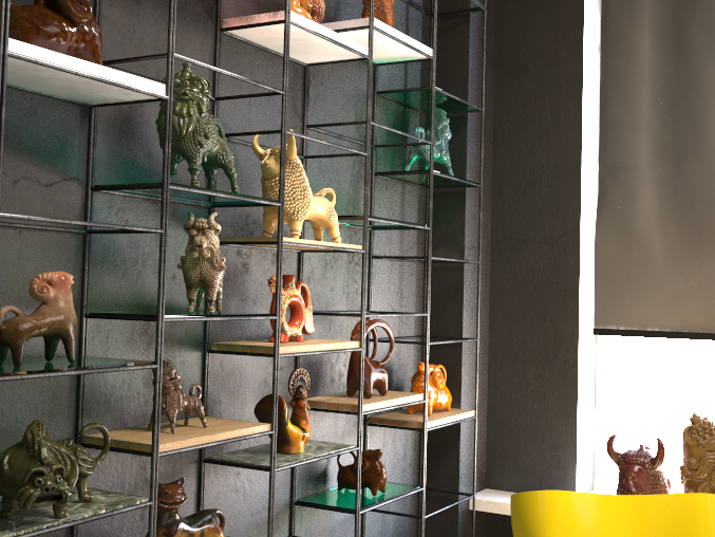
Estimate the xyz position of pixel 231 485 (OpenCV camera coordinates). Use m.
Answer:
(-0.40, 0.70, 3.05)

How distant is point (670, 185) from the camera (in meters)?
4.00

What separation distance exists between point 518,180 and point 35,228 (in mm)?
2539

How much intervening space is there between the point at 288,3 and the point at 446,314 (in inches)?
71.0

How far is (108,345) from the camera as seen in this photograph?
2.58 metres

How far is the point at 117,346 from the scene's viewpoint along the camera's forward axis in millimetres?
2613

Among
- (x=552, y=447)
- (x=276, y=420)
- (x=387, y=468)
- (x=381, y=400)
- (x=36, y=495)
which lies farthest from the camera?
(x=552, y=447)

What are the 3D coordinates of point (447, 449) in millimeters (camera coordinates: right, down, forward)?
(400, 805, 4162)

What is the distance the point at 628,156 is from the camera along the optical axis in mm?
4079

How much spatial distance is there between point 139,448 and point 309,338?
1006 millimetres

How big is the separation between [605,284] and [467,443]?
941 mm

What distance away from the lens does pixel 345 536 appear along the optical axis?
12.0 feet

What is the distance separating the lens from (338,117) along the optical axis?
141 inches

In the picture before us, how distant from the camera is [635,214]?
13.3 feet

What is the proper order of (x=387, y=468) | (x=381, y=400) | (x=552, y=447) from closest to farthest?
(x=381, y=400) < (x=387, y=468) < (x=552, y=447)

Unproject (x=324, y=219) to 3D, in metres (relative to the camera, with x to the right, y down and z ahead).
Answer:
(-0.11, -0.16, 3.13)

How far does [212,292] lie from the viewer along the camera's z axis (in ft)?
8.50

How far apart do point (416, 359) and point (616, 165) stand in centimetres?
124

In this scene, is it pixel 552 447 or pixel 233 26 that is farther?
pixel 552 447

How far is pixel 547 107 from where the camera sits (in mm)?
4281

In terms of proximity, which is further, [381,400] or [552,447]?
[552,447]

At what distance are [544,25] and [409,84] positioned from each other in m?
0.76
